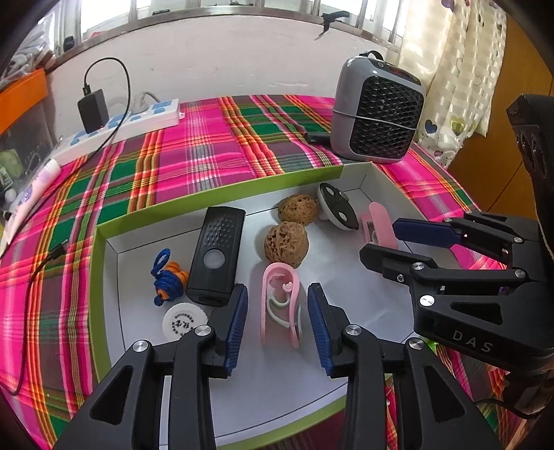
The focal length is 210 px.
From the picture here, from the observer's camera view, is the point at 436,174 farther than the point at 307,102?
No

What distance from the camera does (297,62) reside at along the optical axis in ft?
1.29

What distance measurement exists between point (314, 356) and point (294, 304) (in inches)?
1.46

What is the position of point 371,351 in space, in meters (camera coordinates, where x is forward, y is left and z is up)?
(0.064, -0.034, -0.042)

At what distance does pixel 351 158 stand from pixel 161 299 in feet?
0.80

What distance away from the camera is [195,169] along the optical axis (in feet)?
0.66

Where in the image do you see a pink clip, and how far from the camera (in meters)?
[280,305], 0.115 meters

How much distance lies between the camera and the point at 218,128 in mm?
268

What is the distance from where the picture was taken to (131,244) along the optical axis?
0.438 ft

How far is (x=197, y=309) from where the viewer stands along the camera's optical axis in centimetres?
10.4

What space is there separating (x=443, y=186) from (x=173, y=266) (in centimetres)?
36.7

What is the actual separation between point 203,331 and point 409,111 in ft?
0.91

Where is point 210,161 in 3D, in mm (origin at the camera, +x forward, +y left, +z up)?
(215, 72, 81)

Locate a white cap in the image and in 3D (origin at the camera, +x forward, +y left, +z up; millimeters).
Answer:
(183, 322), at (98, 49, -46)

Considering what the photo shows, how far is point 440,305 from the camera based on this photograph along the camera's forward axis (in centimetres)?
6.5

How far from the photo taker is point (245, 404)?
9.0 centimetres

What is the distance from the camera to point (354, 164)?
17.6 cm

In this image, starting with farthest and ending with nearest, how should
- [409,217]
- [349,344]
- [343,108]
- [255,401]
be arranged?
[343,108] → [409,217] → [255,401] → [349,344]

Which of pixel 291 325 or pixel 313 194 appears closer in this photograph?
pixel 291 325
